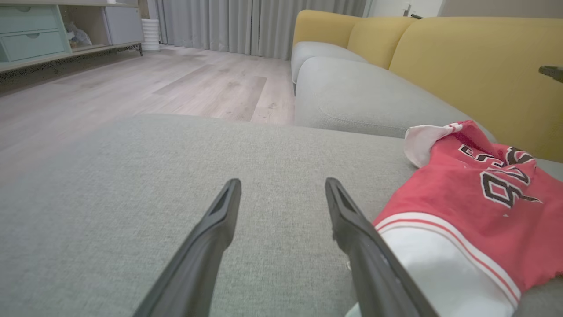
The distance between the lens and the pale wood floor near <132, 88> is 1.51 m.
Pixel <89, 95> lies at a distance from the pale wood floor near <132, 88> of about 0.27 m.
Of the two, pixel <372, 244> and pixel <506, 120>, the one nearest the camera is pixel <372, 244>.
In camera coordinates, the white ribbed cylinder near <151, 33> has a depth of 2.53 m.
